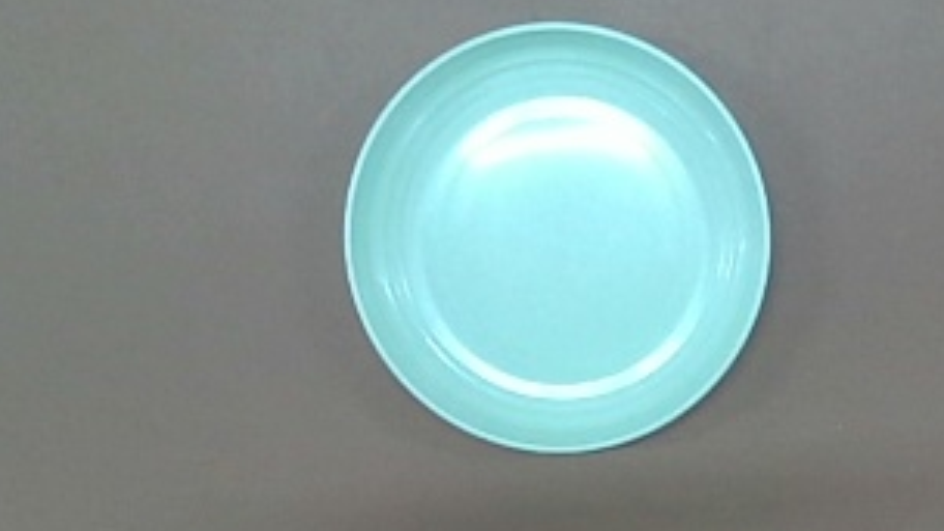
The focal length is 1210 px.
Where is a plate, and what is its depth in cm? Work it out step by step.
Position in the image: (557, 203)
Edges: (406, 86), (709, 389)
Apparent size = √((709 - 406)² + (389 - 86)²) = 429 px
Real size ≈ 19.8 cm
Distance = focal length × real size / apparent size = 1210 × 19.8 / 429 = 55.8 cm
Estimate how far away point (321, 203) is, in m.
0.58
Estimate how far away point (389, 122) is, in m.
0.55
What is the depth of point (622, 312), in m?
0.58
